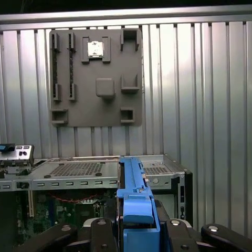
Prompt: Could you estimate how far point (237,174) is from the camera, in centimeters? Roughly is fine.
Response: approx. 49 cm

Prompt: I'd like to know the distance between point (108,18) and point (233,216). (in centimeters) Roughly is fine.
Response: approx. 55 cm

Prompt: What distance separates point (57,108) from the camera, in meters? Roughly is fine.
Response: approx. 0.43 m

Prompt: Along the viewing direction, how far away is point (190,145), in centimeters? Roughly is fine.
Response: approx. 49 cm

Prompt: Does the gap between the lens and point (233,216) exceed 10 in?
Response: yes

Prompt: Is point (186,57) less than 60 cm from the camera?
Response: yes

